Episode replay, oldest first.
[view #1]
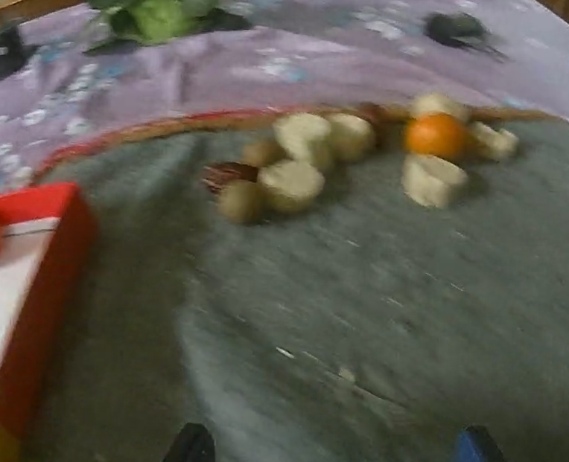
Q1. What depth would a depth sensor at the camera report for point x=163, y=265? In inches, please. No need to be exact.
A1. Its depth is about 8 inches.

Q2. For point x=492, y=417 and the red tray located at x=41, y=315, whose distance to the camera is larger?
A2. It would be the red tray located at x=41, y=315.

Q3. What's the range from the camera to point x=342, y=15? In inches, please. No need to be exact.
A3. It's about 18 inches away.

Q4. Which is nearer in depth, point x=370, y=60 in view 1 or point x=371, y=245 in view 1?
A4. The closer one is point x=371, y=245 in view 1.

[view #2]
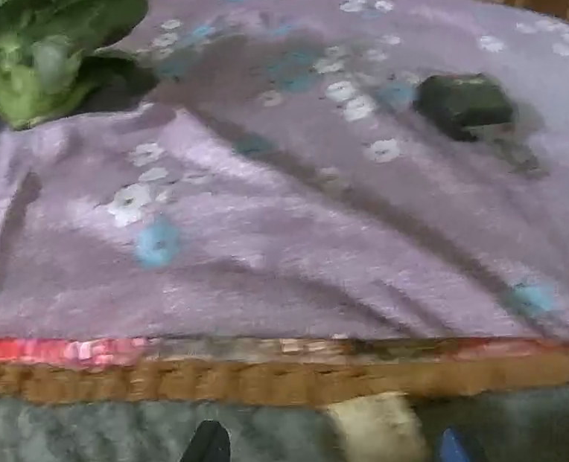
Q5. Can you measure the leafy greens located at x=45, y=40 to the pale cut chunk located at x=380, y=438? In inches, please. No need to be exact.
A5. Estimated: 10 inches.

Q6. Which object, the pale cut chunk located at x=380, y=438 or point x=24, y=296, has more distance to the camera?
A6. Probably point x=24, y=296.

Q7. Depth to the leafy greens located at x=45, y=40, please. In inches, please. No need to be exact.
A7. 9 inches from the camera.

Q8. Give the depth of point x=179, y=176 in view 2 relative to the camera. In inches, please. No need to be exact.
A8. About 9 inches from the camera.

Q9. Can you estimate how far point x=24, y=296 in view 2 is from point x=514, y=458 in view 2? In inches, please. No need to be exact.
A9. It comes to 8 inches.

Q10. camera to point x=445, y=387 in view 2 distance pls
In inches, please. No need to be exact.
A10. Somewhere near 5 inches.

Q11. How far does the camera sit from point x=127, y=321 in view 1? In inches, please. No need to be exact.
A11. Its depth is about 7 inches.

